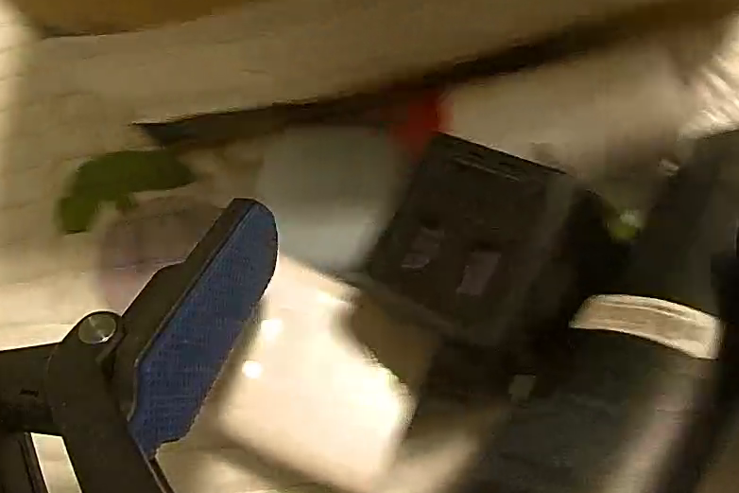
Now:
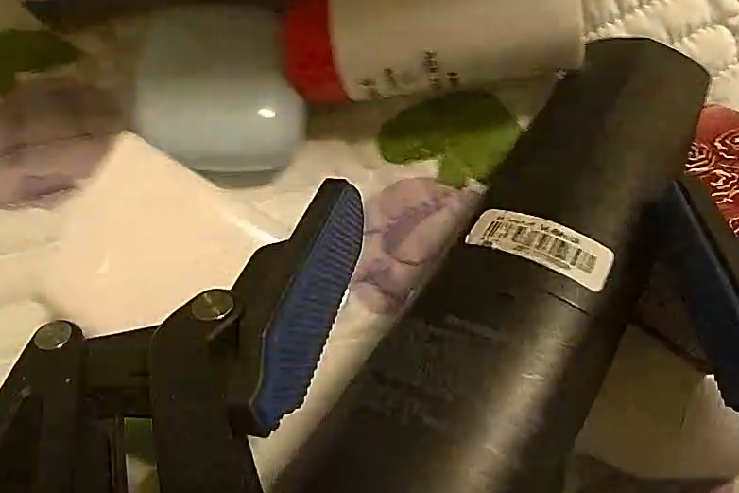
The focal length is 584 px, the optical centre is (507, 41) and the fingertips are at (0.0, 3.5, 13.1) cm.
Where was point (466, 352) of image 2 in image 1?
[578, 423]
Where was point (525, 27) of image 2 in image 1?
[627, 125]
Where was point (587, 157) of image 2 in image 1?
[690, 238]
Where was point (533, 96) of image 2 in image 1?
[639, 190]
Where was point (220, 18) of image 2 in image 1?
[336, 138]
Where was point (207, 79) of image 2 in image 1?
[327, 195]
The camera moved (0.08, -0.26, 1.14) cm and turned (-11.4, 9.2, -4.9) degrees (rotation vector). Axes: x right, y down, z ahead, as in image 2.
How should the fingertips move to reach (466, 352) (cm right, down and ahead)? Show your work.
Match in image 1: (578, 423)
Lens distortion: too large to triangulate
Estimated depth: about 8.4 cm
Right of the camera: about -0.7 cm
Down from the camera: about 5.0 cm
From the fingertips = (right, down, depth) - fingertips = (-0.7, 5.0, 8.4) - (0.0, 3.5, 13.1) = (-0.7, 1.5, -4.7) cm
Between the fingers? maybe
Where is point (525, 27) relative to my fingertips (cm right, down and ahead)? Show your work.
Match in image 1: (627, 125)
Lens distortion: too large to triangulate
Estimated depth: about 14.1 cm
Right of the camera = (x - centre x) * depth / focal length = (525 - 507) * 14.1 / 584 = 0.4 cm
Down from the camera = (y - centre y) * depth / focal length = (27 - 41) * 14.1 / 584 = -0.3 cm
From the fingertips = (right, down, depth) - fingertips = (0.4, -0.3, 14.1) - (0.0, 3.5, 13.1) = (0.4, -3.8, 1.0) cm
Between the fingers? no
